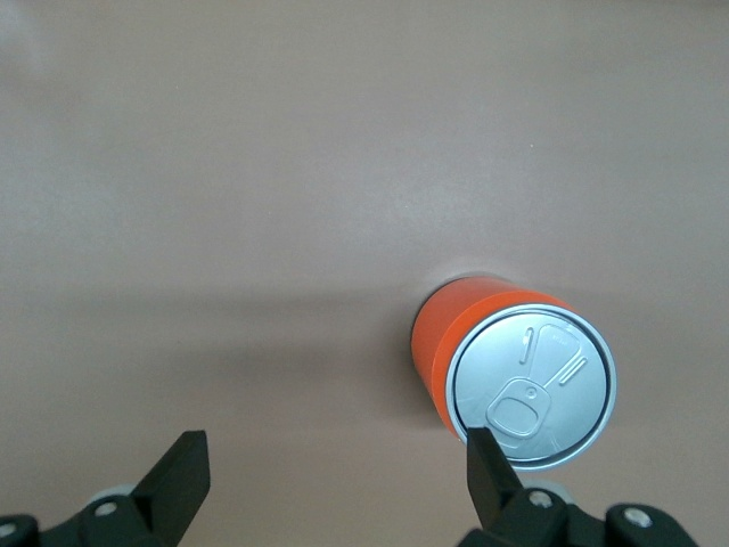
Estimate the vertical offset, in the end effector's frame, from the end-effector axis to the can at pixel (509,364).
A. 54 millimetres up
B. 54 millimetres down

B.

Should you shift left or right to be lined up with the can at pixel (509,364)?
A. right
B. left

A.

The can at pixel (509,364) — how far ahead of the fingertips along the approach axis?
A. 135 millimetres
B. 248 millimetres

B.

